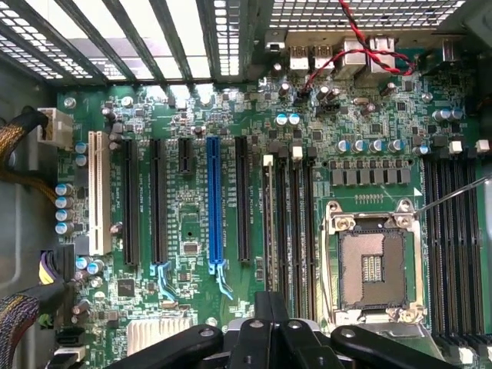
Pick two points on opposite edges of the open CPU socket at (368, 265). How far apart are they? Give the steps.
Actual size ≈ 8.1 cm
Edges: (365, 213), (373, 322)
Size in the image = √((373 − 365)² + (322 − 213)²) = 109 px
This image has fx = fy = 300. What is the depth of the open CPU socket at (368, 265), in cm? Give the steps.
Depth = focal length × actual size ÷ size in the image = 300 × 8.1 ÷ 109 = 22.3 cm
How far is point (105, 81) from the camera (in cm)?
22.0
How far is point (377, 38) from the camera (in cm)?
20.2
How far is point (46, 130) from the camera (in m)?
0.193
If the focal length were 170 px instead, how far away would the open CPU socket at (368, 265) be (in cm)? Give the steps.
Depth = focal length × actual size ÷ size in the image = 170 × 8.1 ÷ 109 = 12.6 cm
